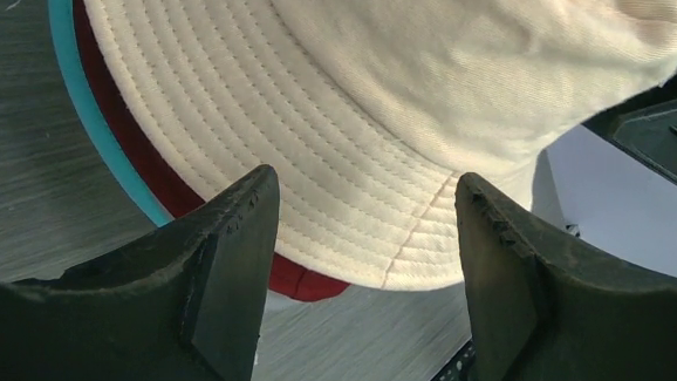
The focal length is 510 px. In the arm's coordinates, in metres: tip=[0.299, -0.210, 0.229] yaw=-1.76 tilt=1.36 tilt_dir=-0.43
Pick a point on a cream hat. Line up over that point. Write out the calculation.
Cream hat: at (381, 2)
Going straight down, the gripper lands at: (294, 198)
Error right in the image ≈ -0.008 m (measured in the arm's xy plane; from this camera angle, the point appears right of the landing spot)
Error up in the image ≈ 0.051 m
Image right, in the arm's axes = (cos(yaw), sin(yaw)) = (cos(-1.76), sin(-1.76)) = (-0.188, -0.982)
Image up, in the arm's axes = (-sin(yaw), cos(yaw)) = (0.982, -0.188)
Move = error right × image right + error up × image up = -0.008 × (-0.188, -0.982) + 0.051 × (0.982, -0.188) = (0.052, -0.002) m
Target = tip + move = (0.299, -0.210) + (0.052, -0.002) = (0.351, -0.212) m
Length of the move = √(0.052² + (-0.002)²) = 0.052 m
Lined up to begin with (within 0.02 m)? 0.052 ≥ 0.02, so no
